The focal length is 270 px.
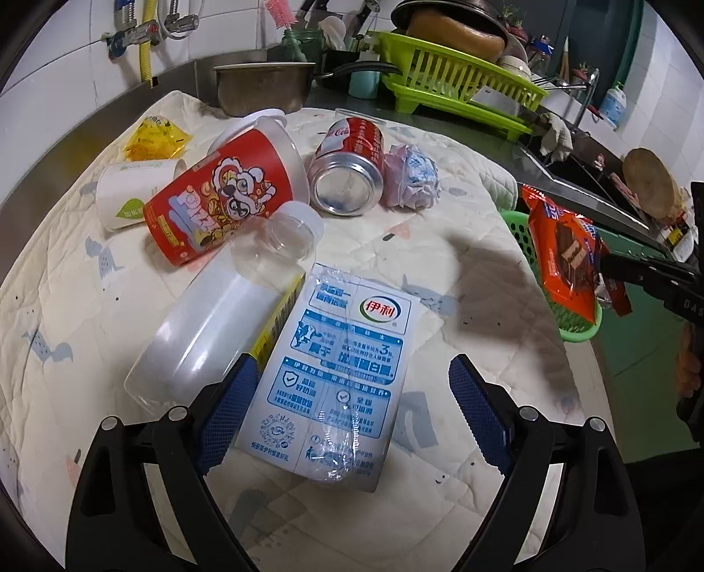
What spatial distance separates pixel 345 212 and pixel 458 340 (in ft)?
0.460

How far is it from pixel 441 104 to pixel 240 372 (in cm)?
60.1

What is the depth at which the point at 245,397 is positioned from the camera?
0.094 metres

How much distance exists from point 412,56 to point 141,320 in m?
0.581

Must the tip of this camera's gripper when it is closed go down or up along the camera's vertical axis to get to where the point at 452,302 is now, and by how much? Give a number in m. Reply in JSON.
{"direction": "up", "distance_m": 0.021}

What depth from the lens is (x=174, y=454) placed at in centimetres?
4.9

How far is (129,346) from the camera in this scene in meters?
0.139

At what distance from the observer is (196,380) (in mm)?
139

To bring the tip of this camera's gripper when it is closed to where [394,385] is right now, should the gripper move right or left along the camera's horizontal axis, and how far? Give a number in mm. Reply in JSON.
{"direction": "right", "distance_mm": 19}

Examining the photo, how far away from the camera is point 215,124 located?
352 millimetres

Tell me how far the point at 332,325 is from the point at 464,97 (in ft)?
1.943

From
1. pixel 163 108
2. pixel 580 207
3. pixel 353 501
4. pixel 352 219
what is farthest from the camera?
pixel 580 207

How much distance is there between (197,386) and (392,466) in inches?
4.90

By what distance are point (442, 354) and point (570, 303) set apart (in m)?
0.094

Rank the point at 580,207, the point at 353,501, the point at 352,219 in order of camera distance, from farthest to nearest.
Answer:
the point at 580,207 → the point at 352,219 → the point at 353,501

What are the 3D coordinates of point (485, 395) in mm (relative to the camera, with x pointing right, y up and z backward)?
(46, -39, -81)

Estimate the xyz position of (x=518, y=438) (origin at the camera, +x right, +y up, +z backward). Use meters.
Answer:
(0.050, -0.047, -0.062)

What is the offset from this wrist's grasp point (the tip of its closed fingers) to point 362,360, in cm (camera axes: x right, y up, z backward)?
(0.4, -0.1, 0.6)

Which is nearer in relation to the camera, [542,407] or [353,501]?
[353,501]

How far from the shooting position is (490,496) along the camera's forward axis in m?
0.115

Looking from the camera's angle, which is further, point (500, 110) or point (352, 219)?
point (500, 110)

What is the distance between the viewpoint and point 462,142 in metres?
0.441

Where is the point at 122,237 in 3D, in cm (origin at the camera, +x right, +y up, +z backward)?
(-22.7, 4.6, -19.1)

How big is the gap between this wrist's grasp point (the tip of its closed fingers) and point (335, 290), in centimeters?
3.6

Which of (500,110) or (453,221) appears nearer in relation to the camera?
(453,221)

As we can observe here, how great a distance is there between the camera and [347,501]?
0.112 m

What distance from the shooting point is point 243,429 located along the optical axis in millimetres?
95
